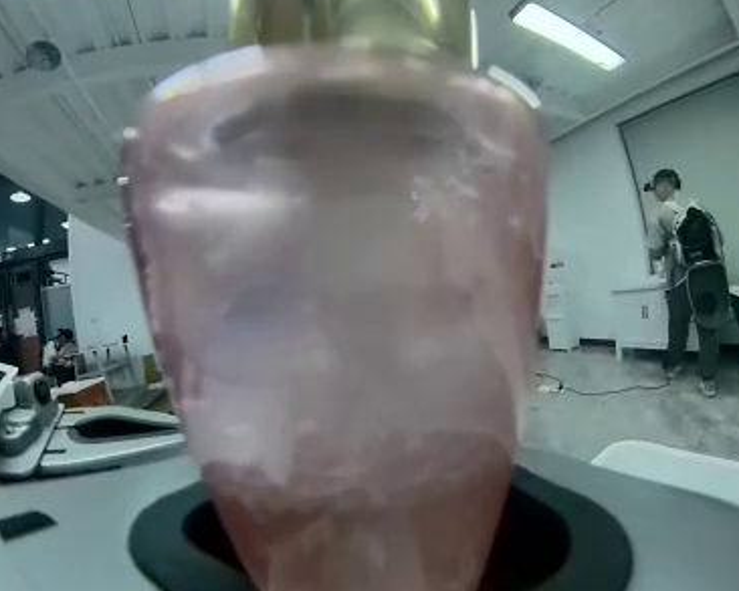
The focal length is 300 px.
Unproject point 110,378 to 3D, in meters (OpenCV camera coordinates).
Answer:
(-4.094, 1.306, 3.928)

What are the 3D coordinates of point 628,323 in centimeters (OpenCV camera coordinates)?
(255.2, 28.9, 242.1)

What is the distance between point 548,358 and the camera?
3.222m

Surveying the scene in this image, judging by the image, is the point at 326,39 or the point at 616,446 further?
the point at 616,446

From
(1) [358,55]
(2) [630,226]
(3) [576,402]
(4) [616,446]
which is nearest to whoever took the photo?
(1) [358,55]

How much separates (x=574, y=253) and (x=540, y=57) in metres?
2.336

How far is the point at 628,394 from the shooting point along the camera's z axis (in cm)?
187.1

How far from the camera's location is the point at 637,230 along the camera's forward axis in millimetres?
2568

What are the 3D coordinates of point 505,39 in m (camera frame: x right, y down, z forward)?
(1.012, -1.953, 1.761)

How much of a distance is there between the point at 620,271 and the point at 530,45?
2.543 meters

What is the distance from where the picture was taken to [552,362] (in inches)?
121.37

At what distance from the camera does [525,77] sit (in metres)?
2.238

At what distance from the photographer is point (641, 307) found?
7.498 feet

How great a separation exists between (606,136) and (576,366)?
103.04 inches

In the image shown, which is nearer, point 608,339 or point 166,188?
point 166,188

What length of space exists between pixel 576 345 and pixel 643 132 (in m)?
2.642

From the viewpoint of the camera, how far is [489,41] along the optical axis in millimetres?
1791

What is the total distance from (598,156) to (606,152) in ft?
0.364

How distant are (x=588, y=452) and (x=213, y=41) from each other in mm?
3328

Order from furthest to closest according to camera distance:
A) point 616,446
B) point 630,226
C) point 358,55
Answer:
point 630,226 > point 616,446 > point 358,55

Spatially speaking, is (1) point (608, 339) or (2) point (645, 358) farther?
(1) point (608, 339)

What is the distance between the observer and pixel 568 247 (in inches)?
133.88

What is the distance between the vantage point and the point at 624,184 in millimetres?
2591
